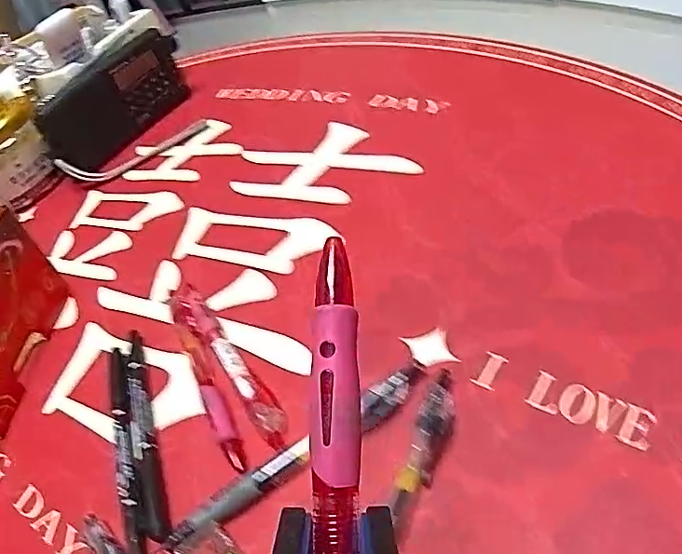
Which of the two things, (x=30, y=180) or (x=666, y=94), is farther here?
(x=30, y=180)

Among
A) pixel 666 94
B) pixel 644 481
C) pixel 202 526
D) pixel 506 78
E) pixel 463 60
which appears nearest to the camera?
pixel 644 481

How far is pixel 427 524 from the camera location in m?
0.211

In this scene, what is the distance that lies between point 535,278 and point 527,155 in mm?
115

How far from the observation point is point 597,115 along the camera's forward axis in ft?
1.239

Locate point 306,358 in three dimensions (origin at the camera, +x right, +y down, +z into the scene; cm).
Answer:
(-1.7, 4.1, 28.8)

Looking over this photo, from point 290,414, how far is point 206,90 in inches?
16.98

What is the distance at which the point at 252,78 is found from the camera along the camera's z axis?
569mm

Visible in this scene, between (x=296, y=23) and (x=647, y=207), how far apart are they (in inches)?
77.03

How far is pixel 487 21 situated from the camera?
1614 millimetres

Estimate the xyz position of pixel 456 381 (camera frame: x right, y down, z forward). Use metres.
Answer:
(0.053, 0.047, 0.256)

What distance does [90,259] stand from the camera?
416mm

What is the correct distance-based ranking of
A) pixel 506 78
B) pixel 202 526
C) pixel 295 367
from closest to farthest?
pixel 202 526
pixel 295 367
pixel 506 78

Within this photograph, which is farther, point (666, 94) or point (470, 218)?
point (666, 94)

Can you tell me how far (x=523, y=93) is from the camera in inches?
16.51

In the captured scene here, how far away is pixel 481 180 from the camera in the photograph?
352 millimetres

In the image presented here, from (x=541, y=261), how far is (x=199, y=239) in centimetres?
22.4

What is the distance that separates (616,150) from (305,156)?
222mm

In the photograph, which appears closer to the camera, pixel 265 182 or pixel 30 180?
pixel 265 182

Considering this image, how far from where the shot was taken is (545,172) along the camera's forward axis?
344 millimetres

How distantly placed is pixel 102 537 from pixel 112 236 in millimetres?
257

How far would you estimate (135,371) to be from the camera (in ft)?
0.998

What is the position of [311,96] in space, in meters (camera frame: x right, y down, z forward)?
(-0.026, -0.163, 0.498)
